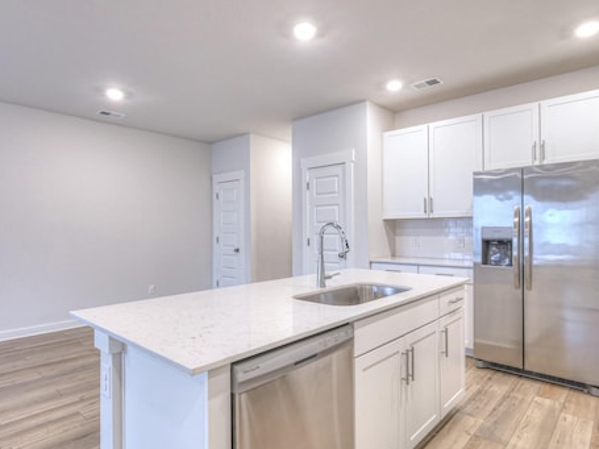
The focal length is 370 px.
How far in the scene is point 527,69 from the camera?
10.8 feet

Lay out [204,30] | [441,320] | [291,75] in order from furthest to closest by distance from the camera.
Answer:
1. [291,75]
2. [204,30]
3. [441,320]

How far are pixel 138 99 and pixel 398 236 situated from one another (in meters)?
3.38

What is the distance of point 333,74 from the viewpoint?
11.2 feet

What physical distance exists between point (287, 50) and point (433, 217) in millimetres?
2232

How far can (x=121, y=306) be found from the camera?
5.74 ft

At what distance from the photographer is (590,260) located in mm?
2654

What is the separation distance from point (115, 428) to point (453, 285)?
6.46 ft

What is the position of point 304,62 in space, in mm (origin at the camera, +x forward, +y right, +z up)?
(3176, 49, 1388)

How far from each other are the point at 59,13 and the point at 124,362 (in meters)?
2.35

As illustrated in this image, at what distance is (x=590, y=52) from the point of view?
9.68ft

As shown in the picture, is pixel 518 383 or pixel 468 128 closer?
pixel 518 383

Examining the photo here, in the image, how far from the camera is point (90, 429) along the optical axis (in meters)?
2.32

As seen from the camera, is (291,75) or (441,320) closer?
(441,320)

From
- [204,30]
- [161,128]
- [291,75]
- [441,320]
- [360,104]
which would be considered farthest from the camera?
[161,128]

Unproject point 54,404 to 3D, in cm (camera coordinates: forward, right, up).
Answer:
(264, -174, -128)

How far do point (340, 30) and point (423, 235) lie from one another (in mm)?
2497

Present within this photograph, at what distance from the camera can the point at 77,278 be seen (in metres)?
4.72

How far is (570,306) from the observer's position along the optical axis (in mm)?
2749

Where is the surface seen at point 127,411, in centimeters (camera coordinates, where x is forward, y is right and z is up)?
(142, -66, -72)

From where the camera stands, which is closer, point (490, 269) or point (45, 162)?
point (490, 269)

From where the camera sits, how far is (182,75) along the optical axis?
3487 millimetres

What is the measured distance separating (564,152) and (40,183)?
5.51 meters
